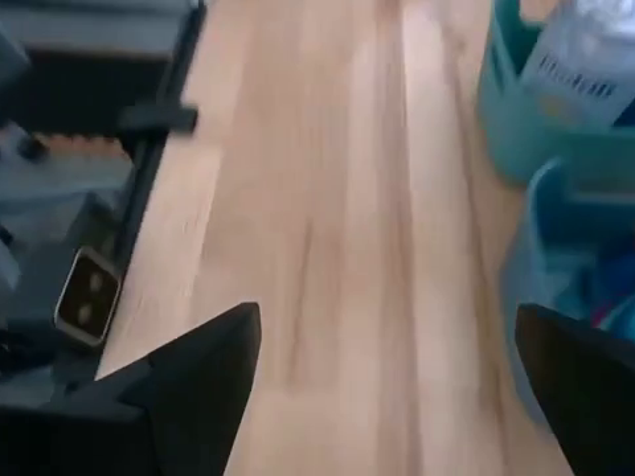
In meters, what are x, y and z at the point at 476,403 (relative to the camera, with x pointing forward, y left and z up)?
(0.236, -0.091, -0.095)

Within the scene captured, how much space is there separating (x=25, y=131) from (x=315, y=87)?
145.6cm

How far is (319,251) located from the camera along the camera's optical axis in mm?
286

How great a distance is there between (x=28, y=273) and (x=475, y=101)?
1.078 feet

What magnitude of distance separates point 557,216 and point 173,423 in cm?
25.8

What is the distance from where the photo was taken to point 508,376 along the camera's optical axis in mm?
243

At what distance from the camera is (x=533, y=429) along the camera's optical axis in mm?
229

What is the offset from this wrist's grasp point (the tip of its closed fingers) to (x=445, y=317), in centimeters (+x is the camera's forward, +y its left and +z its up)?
(15.3, -6.1, -3.1)

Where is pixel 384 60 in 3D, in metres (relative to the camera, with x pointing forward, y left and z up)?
(0.378, -0.060, 0.159)

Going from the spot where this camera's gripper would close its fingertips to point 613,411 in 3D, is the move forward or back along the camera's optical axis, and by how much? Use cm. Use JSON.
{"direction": "back", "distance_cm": 4.0}

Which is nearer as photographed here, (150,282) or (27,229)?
(150,282)

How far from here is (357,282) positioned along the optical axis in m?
0.275

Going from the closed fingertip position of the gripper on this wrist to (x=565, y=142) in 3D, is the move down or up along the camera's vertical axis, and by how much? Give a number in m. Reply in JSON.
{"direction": "up", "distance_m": 0.076}

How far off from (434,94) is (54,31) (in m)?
1.893

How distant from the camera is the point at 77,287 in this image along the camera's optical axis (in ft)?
0.757

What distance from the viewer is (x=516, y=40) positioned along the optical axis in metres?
0.293

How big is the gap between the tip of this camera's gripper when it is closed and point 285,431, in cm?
15.6

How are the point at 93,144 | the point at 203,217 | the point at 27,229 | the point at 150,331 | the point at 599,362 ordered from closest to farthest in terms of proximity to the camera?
the point at 599,362, the point at 150,331, the point at 203,217, the point at 27,229, the point at 93,144

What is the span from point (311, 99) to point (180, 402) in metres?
0.321

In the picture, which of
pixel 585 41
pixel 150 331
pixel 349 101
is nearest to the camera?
pixel 585 41

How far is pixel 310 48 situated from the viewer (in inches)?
15.24

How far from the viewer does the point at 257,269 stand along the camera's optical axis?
0.922 feet

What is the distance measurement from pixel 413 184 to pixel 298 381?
161mm

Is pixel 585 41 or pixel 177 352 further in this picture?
pixel 585 41

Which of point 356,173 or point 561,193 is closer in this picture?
point 561,193

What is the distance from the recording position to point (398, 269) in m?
0.278

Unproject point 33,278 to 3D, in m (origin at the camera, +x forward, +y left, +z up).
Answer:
(0.223, 0.142, -0.020)
